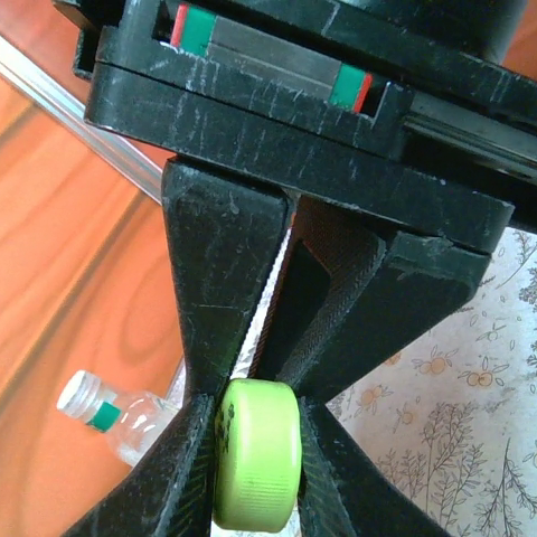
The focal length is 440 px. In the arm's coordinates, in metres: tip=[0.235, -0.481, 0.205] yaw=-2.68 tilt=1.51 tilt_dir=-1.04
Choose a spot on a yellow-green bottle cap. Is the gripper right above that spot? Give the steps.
Yellow-green bottle cap: pixel (258, 453)
Going straight down, the gripper lands at: (255, 417)
Offset right in the image ≈ 0.006 m
Offset up in the image ≈ -0.015 m
Image right, in the arm's axes = (cos(yaw), sin(yaw)) = (cos(-2.68), sin(-2.68)) = (-0.895, -0.445)
Image up, in the arm's axes = (-sin(yaw), cos(yaw)) = (0.445, -0.895)
Move = offset right × image right + offset up × image up = 0.006 × (-0.895, -0.445) + (-0.015) × (0.445, -0.895) = (-0.012, 0.011) m
Goal = tip + move = (0.235, -0.481) + (-0.012, 0.011) = (0.223, -0.470) m
Distance to move = √((-0.012)² + 0.011²) = 0.016 m
Lined up (within 0.02 m)? 0.016 < 0.02, so yes
